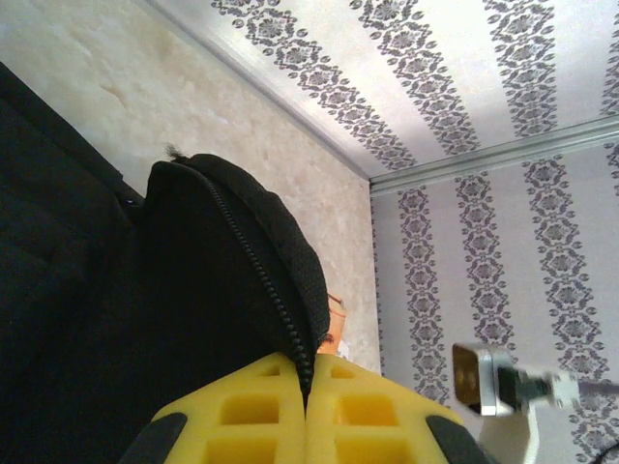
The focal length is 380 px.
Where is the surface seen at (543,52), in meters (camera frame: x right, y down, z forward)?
(0.339, -0.258, 0.531)

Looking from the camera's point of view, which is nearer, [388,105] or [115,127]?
[115,127]

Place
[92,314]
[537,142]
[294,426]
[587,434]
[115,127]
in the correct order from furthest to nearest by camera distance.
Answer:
[537,142] → [587,434] → [115,127] → [92,314] → [294,426]

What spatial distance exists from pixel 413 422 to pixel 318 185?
0.62m

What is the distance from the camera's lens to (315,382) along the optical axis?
0.07 m

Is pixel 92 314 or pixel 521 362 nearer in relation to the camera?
pixel 92 314

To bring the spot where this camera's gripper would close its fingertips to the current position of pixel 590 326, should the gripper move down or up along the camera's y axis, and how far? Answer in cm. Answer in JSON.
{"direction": "down", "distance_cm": 12.6}

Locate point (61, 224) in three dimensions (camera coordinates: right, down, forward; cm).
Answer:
(-13.9, -0.6, 21.6)

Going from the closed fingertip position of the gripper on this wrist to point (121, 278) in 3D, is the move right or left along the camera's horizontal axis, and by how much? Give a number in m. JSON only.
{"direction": "left", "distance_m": 0.104}

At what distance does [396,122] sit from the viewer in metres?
0.70

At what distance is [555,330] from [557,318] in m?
0.02

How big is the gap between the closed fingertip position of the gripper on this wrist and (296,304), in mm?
17

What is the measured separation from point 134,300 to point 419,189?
783 mm

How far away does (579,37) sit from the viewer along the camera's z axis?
0.51 metres

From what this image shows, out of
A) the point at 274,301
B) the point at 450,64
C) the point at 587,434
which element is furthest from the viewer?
the point at 587,434

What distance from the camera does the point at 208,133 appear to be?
1.494ft

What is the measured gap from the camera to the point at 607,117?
68.8 cm

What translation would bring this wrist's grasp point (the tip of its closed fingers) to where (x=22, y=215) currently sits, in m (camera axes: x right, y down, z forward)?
(-0.152, -0.045, 0.109)

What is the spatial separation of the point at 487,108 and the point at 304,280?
0.69m

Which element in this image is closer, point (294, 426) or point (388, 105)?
point (294, 426)

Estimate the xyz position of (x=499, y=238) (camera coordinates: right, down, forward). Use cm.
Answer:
(40.1, 0.6, 77.2)

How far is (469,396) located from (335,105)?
20.40 inches

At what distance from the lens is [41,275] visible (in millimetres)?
202

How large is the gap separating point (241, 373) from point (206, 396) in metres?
0.01

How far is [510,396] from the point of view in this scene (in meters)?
0.22

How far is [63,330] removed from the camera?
7.89 inches

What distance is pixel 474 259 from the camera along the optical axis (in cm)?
79.2
